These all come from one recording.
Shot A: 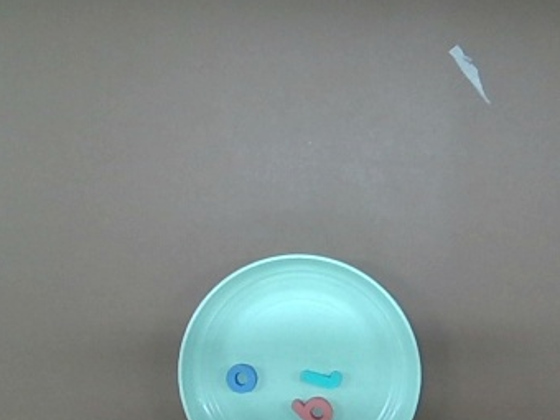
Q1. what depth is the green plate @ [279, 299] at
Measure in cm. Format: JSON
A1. {"estimate_cm": 53.3}

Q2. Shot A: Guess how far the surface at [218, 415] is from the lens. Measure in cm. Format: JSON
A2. {"estimate_cm": 52.7}

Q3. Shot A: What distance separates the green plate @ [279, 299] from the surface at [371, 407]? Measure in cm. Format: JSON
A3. {"estimate_cm": 12.0}

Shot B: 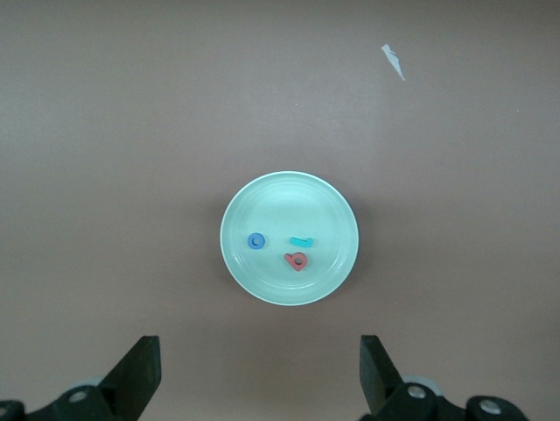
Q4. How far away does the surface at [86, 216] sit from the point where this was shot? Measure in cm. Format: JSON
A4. {"estimate_cm": 52.8}

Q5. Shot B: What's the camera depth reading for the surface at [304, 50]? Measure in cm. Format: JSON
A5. {"estimate_cm": 46.2}

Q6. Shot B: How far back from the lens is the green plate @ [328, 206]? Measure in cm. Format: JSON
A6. {"estimate_cm": 49.1}

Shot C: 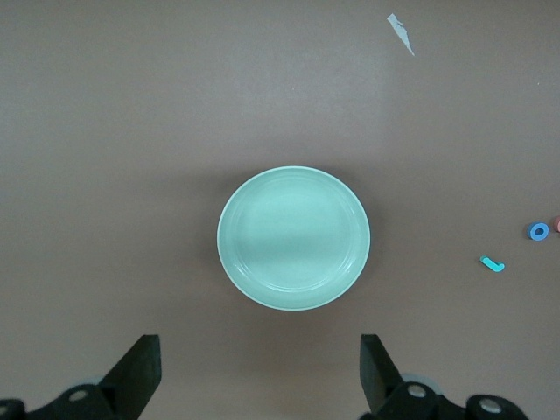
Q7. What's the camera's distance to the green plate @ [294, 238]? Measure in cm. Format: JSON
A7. {"estimate_cm": 46.0}

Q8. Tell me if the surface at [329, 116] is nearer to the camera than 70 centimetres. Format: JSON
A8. {"estimate": true}

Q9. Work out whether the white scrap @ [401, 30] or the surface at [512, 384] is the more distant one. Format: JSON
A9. {"estimate": "surface at [512, 384]"}

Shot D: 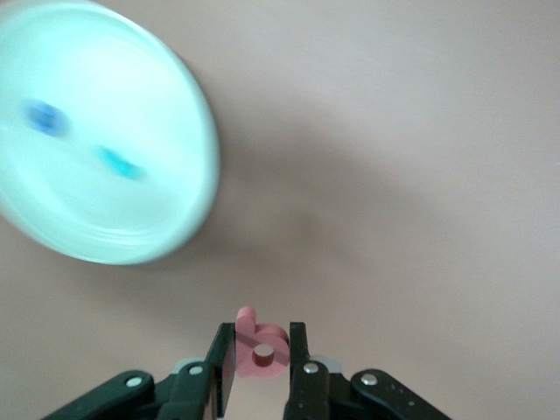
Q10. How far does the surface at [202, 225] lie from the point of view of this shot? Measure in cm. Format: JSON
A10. {"estimate_cm": 29.7}

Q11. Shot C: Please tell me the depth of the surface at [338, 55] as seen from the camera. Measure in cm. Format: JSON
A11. {"estimate_cm": 40.7}

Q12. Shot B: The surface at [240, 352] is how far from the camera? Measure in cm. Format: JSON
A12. {"estimate_cm": 55.0}

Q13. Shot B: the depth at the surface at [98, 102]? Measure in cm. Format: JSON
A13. {"estimate_cm": 49.5}

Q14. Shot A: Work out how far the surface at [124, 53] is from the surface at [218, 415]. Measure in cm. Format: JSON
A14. {"estimate_cm": 31.4}

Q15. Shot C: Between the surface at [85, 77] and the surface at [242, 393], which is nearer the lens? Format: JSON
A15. {"estimate": "surface at [85, 77]"}

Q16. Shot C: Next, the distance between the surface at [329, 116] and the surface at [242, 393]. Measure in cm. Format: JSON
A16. {"estimate_cm": 43.4}

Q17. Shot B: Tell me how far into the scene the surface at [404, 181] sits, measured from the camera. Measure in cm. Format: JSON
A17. {"estimate_cm": 48.4}

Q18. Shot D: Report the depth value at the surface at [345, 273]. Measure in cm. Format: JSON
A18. {"estimate_cm": 29.6}

